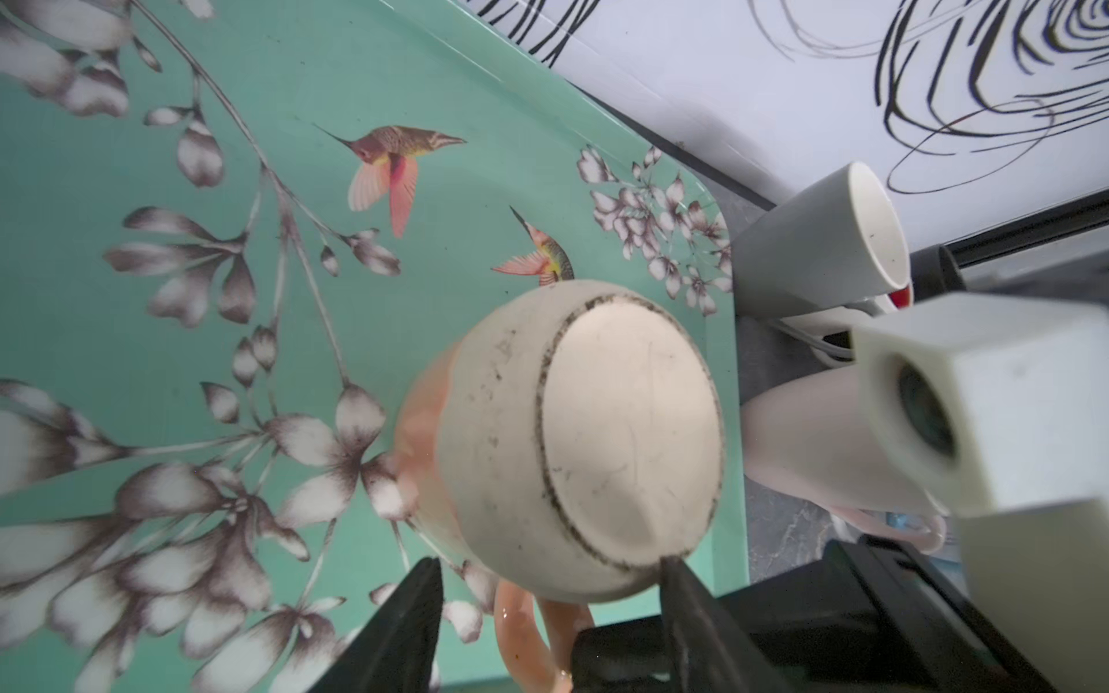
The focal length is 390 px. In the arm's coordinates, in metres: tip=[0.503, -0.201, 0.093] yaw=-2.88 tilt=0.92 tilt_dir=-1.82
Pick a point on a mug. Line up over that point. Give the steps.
Mug: at (600, 431)
Spot straight below the gripper: (550, 570)
Offset right in the image ~ 0.006 m
Offset up in the image ~ 0.030 m
Image right, in the arm's axes = (cos(yaw), sin(yaw)) = (cos(-2.88), sin(-2.88)) = (-0.966, -0.259)
Image up, in the arm's axes = (-sin(yaw), cos(yaw)) = (0.259, -0.966)
Move = offset right * image right + offset up * image up = 0.006 * (-0.966, -0.259) + 0.030 * (0.259, -0.966) = (0.002, -0.031) m
New position = tip + move = (0.503, -0.201) + (0.002, -0.031) = (0.505, -0.232) m
Distance to move = sqrt(0.002**2 + (-0.031)**2) = 0.031 m
Lined up before moving (within 0.02 m)? 0.031 >= 0.02, so no
